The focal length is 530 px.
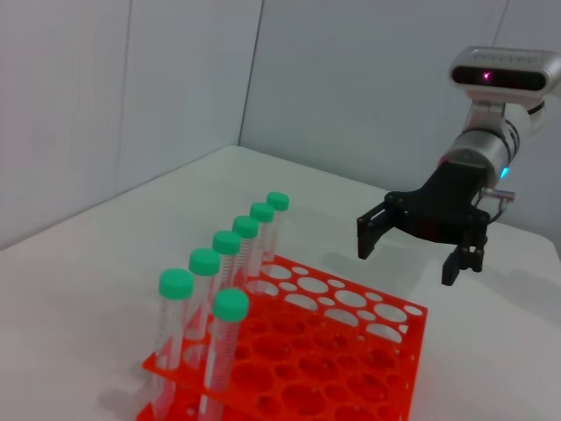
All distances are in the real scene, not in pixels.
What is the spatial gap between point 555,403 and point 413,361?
184 millimetres

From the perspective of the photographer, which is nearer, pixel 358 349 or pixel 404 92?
pixel 358 349

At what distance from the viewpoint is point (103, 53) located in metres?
0.57

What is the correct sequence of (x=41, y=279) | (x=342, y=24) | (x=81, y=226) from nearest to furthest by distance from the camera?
1. (x=41, y=279)
2. (x=81, y=226)
3. (x=342, y=24)

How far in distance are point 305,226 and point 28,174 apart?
1.161 feet

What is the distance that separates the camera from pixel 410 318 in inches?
18.31

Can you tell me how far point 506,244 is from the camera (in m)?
0.84

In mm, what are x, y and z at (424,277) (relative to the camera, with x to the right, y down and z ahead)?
(187, 81, 670)

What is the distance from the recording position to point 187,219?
0.67 meters

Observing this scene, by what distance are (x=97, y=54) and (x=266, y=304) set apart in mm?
321

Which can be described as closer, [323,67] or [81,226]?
[81,226]

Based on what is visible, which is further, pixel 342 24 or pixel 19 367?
pixel 342 24

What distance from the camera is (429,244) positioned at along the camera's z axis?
767 mm

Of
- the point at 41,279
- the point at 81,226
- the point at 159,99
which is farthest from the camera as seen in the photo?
the point at 159,99

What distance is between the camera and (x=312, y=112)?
3.103 ft

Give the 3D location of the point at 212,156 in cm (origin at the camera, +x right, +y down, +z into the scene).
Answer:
(-10.6, -9.6, 91.2)

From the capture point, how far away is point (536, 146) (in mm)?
854

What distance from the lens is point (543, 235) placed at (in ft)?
2.96

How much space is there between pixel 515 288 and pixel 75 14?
606mm

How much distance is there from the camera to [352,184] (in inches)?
36.92

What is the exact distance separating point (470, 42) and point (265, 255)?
0.56 meters

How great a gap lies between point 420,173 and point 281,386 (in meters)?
0.65

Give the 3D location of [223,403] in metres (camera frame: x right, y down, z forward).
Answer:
(-0.032, 0.120, 0.336)
